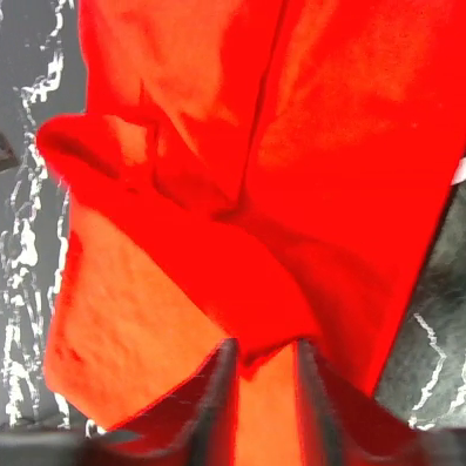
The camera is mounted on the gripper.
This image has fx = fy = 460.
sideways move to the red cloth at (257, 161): Left 0.4 cm
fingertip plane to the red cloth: 10.3 cm
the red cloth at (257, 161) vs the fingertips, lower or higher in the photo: Higher
